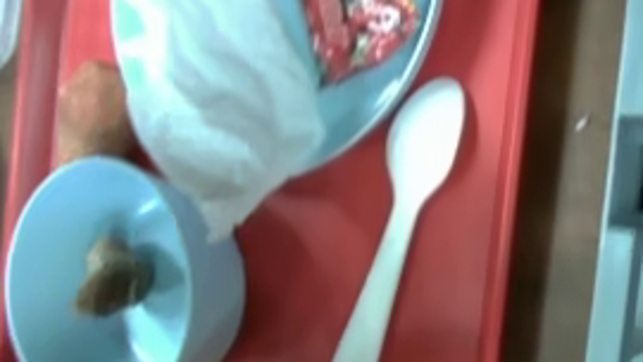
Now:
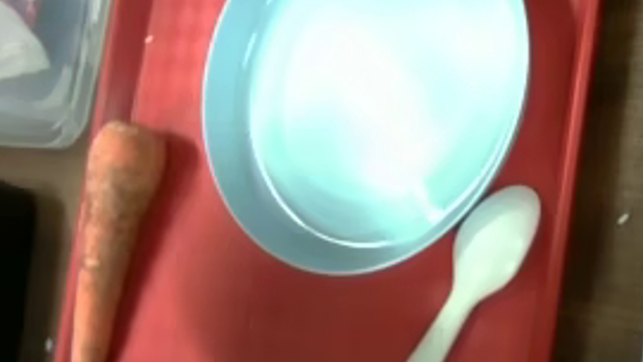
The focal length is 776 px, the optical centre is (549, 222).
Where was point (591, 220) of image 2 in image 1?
[549, 128]
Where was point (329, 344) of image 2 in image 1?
[283, 266]
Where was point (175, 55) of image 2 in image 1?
out of view
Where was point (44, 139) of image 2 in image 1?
out of view
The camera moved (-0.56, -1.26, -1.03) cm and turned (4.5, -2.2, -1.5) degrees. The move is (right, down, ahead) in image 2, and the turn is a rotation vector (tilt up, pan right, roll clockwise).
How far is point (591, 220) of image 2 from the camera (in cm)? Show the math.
Match in image 1: (549, 128)
Lens distortion: small
Corrected for the turn = (549, 128) rotated by (-4.5, 2.2, 1.5) degrees = (580, 190)
Shift in y = 190 − 220 = -30 px
Pixels from centre = 190 − 222 = -32 px
Depth = (focal length × move down − pixels from centre × move ahead) ÷ shift = (776 × (-1.26) − (-32) × (-1.03)) ÷ (-30) = (-977.76 − 32.96) ÷ (-30) = -1010.72 ÷ (-30) = 33.7 cm
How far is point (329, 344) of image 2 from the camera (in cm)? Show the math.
Match in image 1: (283, 266)
Lens distortion: small
Corrected for the turn = (283, 266) rotated by (-4.5, 2.2, 1.5) degrees = (312, 320)
Shift in y = 320 − 344 = -24 px
Pixels from centre = 320 − 222 = 98 px
Depth = (focal length × move down − pixels from centre × move ahead) ÷ shift = (776 × (-1.26) − 98 × (-1.03)) ÷ (-24) = (-977.76 − (-100.94)) ÷ (-24) = -876.82 ÷ (-24) = 36.5 cm
